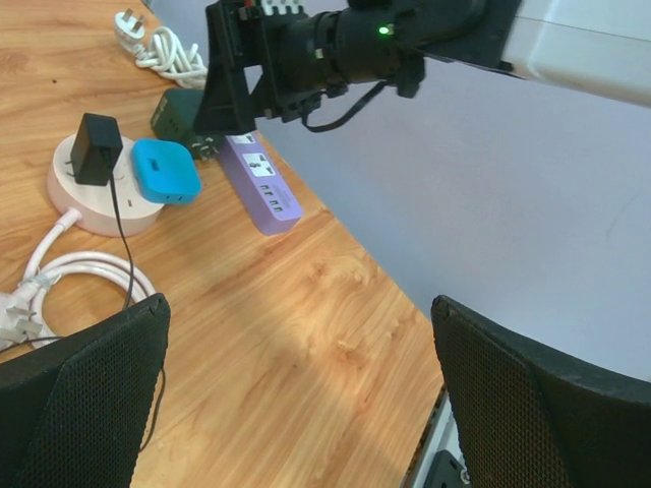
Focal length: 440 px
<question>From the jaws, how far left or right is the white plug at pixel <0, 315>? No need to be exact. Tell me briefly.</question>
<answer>19 cm to the left.</answer>
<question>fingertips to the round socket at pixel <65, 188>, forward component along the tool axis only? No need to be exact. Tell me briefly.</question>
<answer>About 18 cm along the axis.</answer>
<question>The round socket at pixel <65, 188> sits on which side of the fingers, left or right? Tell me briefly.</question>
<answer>Should be left.</answer>
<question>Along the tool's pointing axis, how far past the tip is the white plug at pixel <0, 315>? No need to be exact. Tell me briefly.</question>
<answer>Approx. 6 cm.</answer>
